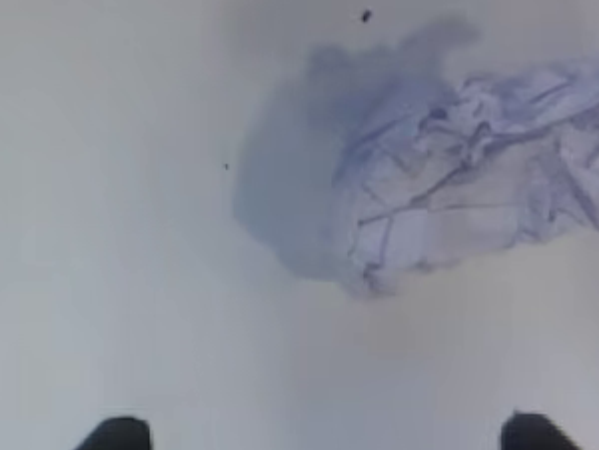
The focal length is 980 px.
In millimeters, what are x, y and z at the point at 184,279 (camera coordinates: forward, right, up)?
(303, -35, -17)

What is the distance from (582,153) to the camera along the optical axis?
0.874 feet

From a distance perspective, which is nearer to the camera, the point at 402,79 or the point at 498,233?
the point at 498,233

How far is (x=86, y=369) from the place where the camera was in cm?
29.7

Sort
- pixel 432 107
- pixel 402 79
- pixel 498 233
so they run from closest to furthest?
pixel 432 107 → pixel 498 233 → pixel 402 79

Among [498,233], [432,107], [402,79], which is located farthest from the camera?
[402,79]

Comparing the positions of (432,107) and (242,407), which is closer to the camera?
(432,107)

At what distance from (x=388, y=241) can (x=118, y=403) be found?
0.320 feet

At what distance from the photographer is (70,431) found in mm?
296

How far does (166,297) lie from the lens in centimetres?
30.2

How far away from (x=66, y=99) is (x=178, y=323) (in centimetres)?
7.7

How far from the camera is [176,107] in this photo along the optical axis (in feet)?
1.004

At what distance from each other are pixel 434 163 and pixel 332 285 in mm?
61

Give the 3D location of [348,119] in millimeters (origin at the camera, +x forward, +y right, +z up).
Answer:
(314, 16, 34)

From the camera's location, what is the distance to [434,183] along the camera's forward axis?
0.274m

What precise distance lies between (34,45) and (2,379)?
10.1 cm

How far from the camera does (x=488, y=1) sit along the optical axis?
322 mm

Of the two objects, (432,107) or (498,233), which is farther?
(498,233)

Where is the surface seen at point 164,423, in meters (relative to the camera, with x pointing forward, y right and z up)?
(0.300, -0.041, -0.060)

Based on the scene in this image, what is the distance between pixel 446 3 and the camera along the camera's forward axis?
0.320 m

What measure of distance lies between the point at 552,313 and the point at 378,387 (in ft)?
0.205

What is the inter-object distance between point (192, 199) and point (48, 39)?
0.065m

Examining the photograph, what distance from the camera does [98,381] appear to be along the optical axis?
29.8 centimetres
